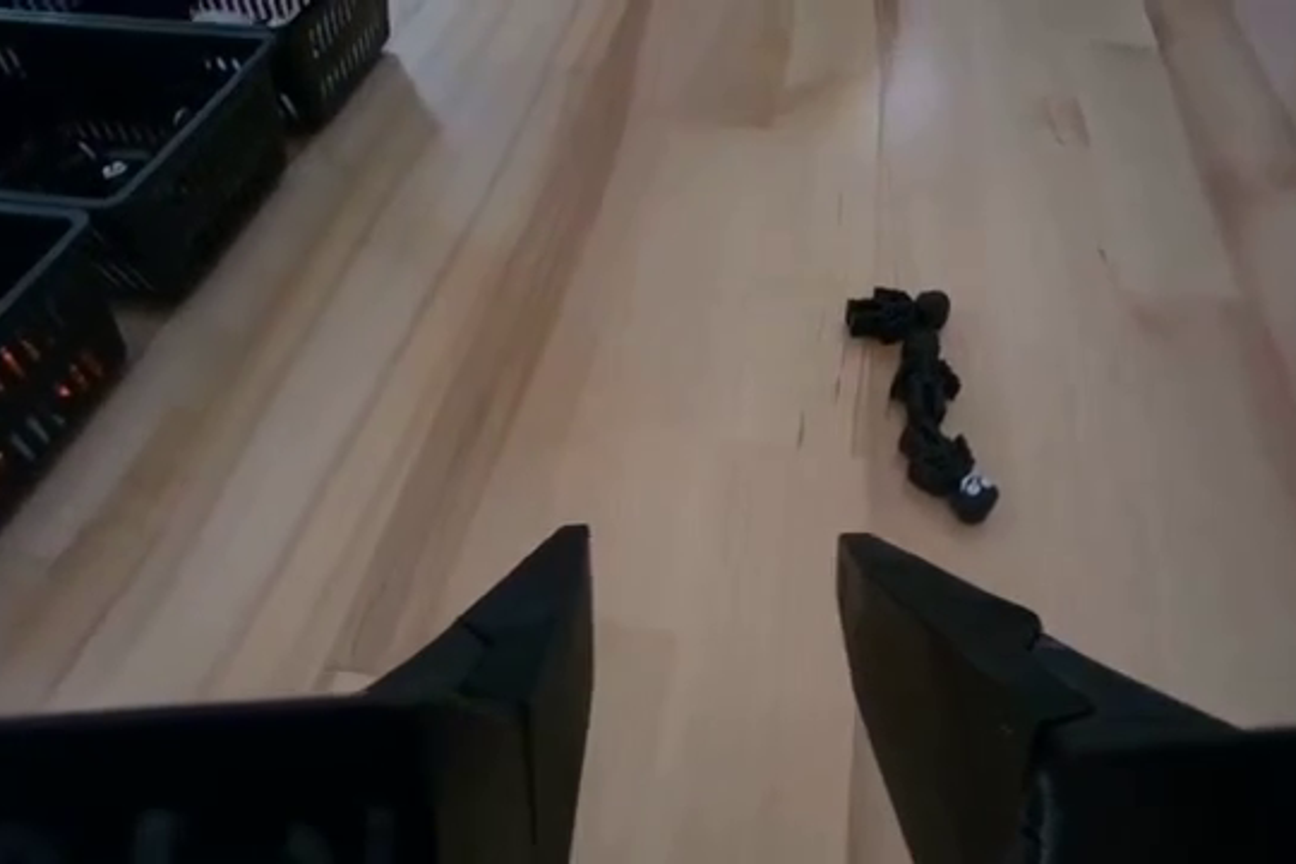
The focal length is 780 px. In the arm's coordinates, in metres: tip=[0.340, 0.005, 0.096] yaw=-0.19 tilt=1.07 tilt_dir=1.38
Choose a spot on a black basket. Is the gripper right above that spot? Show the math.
Black basket: pixel (15, 332)
Spot straight below the gripper: (734, 787)
Gap right in the image: about -0.199 m
Gap up in the image: about 0.106 m
Image right, in the arm's axes = (cos(yaw), sin(yaw)) = (cos(-0.19), sin(-0.19)) = (0.982, -0.189)
Image up, in the arm's axes = (-sin(yaw), cos(yaw)) = (0.189, 0.982)
Move = gap right * image right + gap up * image up = -0.199 * (0.982, -0.189) + 0.106 * (0.189, 0.982) = (-0.175, 0.142) m
Target = tip + move = (0.340, 0.005) + (-0.175, 0.142) = (0.165, 0.147) m
Length of the move = sqrt((-0.175)^2 + 0.142^2) = 0.225 m
Lined up (within 0.02 m)? 0.225 >= 0.02, so no
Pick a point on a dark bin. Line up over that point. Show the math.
Dark bin: pixel (313, 94)
Spot straight below the gripper: (734, 787)
Gap right in the image: about -0.172 m
Gap up in the image: about 0.273 m
Image right, in the arm's axes = (cos(yaw), sin(yaw)) = (cos(-0.19), sin(-0.19)) = (0.982, -0.189)
Image up, in the arm's axes = (-sin(yaw), cos(yaw)) = (0.189, 0.982)
Move = gap right * image right + gap up * image up = -0.172 * (0.982, -0.189) + 0.273 * (0.189, 0.982) = (-0.117, 0.301) m
Target = tip + move = (0.340, 0.005) + (-0.117, 0.301) = (0.223, 0.306) m
Length of the move = sqrt((-0.117)^2 + 0.301^2) = 0.323 m
Lined up already (within 0.02 m)? 0.323 >= 0.02, so no
